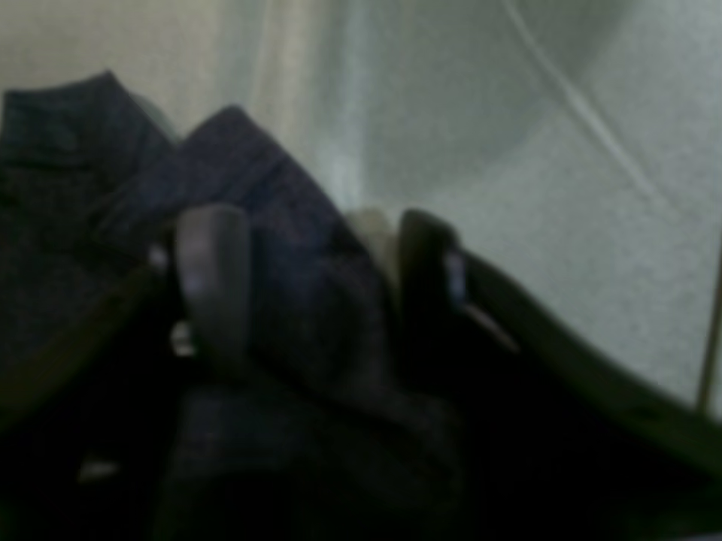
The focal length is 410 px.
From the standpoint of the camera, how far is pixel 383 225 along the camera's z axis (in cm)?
11.3

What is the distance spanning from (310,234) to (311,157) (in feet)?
0.087

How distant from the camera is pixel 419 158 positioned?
11.9 cm

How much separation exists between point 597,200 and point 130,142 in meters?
0.130

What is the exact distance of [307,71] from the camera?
0.404ft

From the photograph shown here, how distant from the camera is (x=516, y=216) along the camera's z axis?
0.381 ft

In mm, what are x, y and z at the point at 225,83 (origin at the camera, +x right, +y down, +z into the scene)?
(-43, -59, 125)

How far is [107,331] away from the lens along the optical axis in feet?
0.223

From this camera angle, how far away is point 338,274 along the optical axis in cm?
10.4

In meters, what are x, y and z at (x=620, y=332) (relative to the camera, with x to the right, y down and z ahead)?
(0.066, 0.016, 0.112)

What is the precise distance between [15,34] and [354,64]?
12.3cm

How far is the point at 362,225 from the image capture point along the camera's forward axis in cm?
11.0

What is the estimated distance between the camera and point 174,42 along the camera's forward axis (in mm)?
128

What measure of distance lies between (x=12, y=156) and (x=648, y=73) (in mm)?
182

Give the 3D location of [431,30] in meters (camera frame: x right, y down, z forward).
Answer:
(0.020, -0.069, 0.121)

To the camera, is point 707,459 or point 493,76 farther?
point 493,76

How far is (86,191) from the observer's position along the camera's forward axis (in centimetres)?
11.3

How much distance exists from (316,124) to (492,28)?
0.183 feet

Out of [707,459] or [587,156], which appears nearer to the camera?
[707,459]

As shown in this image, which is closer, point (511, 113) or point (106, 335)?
point (106, 335)

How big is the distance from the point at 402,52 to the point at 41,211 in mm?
116
